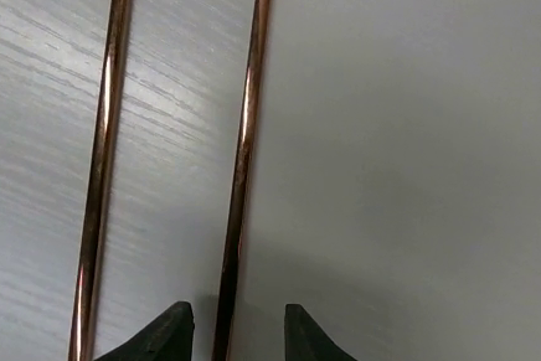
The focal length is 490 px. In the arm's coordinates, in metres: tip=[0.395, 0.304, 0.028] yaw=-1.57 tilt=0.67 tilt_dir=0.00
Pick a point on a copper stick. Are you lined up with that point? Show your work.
Copper stick: pixel (228, 279)
Going straight down, the gripper lands at: (237, 305)
Offset right in the picture ≈ -0.003 m
Offset up in the picture ≈ 0.009 m
Picture right, in the arm's axes = (cos(yaw), sin(yaw)) = (cos(-1.57), sin(-1.57)) = (0.001, -1.000)
Picture up, in the arm's axes = (-sin(yaw), cos(yaw)) = (1.000, 0.001)
Move = offset right · picture right + offset up · picture up = -0.003 · (0.001, -1.000) + 0.009 · (1.000, 0.001) = (0.009, 0.003) m
Target = tip + move = (0.395, 0.304) + (0.009, 0.003) = (0.404, 0.307) m
Distance to move = √(0.009² + 0.003²) = 0.009 m
Lined up (within 0.02 m)? 0.009 < 0.02, so yes
